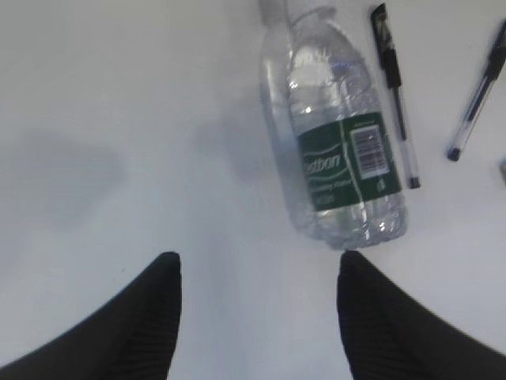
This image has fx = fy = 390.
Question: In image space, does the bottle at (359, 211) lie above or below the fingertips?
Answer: In the camera image, the bottle at (359, 211) is above the fingertips.

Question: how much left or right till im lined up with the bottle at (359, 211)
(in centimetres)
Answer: Should be 6.4 centimetres to the right.

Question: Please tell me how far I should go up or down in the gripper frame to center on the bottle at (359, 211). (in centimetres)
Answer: You'd move 3.5 centimetres down.

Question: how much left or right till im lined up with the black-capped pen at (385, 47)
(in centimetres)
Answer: Should be 10.3 centimetres to the right.

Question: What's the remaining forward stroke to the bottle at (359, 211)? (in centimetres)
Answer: 12.1 centimetres forward.

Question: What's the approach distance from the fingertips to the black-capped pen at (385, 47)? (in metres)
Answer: Something like 0.233 metres.

